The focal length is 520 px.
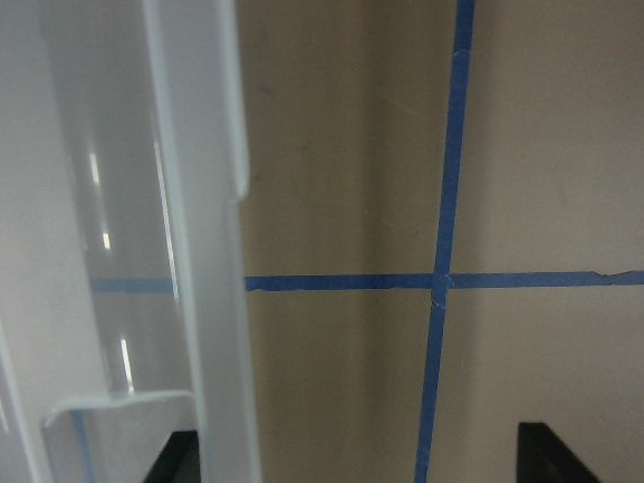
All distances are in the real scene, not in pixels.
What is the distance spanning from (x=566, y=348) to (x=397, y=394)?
0.119m

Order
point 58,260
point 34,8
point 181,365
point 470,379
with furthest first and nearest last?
point 470,379 > point 181,365 > point 58,260 > point 34,8

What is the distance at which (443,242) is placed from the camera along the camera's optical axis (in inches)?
12.63

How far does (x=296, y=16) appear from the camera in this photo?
27.5 cm

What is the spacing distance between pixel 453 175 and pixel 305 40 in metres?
0.114

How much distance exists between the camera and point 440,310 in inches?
13.19

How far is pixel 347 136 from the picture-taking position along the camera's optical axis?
29.6 centimetres

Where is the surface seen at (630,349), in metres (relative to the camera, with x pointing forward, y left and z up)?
(0.357, -0.212, -0.075)

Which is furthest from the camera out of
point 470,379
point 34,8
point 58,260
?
point 470,379

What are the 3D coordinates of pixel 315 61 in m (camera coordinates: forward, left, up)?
(0.282, 0.004, 0.097)

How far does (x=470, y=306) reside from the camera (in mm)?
336

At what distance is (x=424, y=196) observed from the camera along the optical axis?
0.311 m

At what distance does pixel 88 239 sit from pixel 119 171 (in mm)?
45

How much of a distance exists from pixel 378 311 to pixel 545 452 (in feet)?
0.673

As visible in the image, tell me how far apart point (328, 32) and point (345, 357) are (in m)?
0.198

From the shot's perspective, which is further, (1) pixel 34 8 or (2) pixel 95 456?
(2) pixel 95 456

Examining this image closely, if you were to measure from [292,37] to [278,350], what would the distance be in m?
0.188

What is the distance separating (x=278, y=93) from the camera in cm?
28.5

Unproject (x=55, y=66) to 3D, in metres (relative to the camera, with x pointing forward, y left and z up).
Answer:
(0.271, 0.139, 0.092)

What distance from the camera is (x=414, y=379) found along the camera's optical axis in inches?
13.75

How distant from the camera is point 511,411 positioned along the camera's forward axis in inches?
14.34

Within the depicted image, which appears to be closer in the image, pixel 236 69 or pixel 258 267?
pixel 236 69
